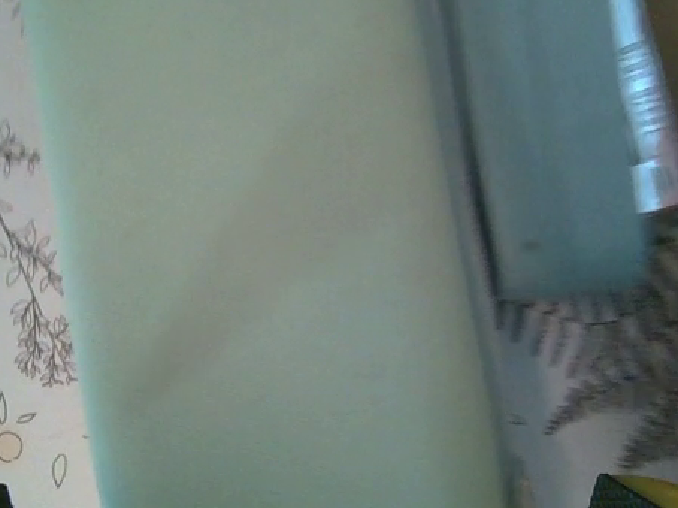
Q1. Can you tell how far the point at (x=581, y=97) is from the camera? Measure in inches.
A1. 4.3in

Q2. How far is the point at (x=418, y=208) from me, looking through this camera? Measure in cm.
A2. 9.7cm

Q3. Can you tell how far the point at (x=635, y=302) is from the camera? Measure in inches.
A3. 5.6in

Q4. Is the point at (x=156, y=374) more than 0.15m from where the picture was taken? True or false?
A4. false

